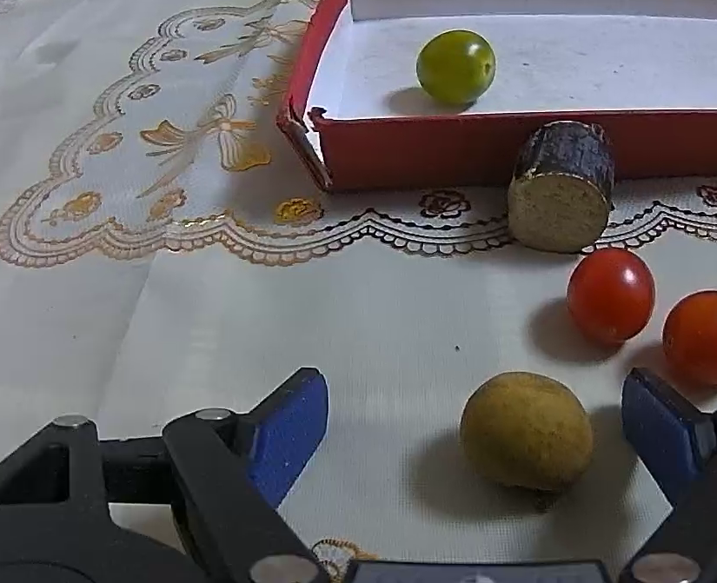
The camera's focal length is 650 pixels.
does the shallow red tray near [644, 151] exceed 0.5 meters in distance from the camera
Answer: Nope.
When you look at this picture and think about how far things are from the camera, which would you say is nearer, point [116, 402] or the yellow-brown round fruit near [527, 442]?
Answer: yellow-brown round fruit near [527, 442]
between the dark-barked cut stub near [561, 199] and the table near [49, 203] which is further from camera
Answer: table
What's the depth to point [575, 8] (m)? No need to be exact. Digits only.
Answer: 0.36
Depth to point [482, 136], please. Answer in m. No need to be exact. Digits only.
Answer: 0.22
How do point [644, 374] and point [599, 122] compare, which is closer to the camera?
Answer: point [644, 374]
